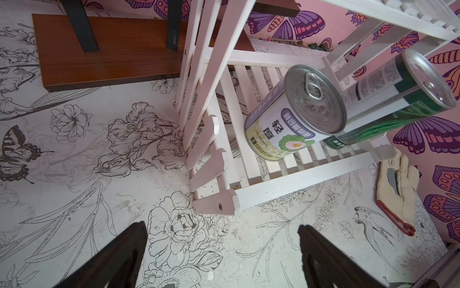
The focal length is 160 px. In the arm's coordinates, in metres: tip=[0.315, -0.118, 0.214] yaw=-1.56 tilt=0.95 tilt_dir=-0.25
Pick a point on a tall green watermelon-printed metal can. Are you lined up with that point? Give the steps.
Tall green watermelon-printed metal can: at (406, 84)
Where the gripper would land if it went straight down: (182, 225)
Offset right in the image ≈ 0.185 m
Offset up in the image ≈ 0.122 m
Image right, in the arm's axes = (cos(yaw), sin(yaw)) = (cos(-1.56), sin(-1.56)) = (0.011, -1.000)
Image up, in the arm's axes = (-sin(yaw), cos(yaw)) = (1.000, 0.011)
Move = offset right × image right + offset up × image up = 0.185 × (0.011, -1.000) + 0.122 × (1.000, 0.011) = (0.124, -0.184) m
New position = tip + move = (0.315, -0.118) + (0.124, -0.184) = (0.439, -0.302) m
Distance to move = √(0.124² + (-0.184)²) = 0.222 m
Lined up (within 0.02 m)? 0.222 ≥ 0.02, so no
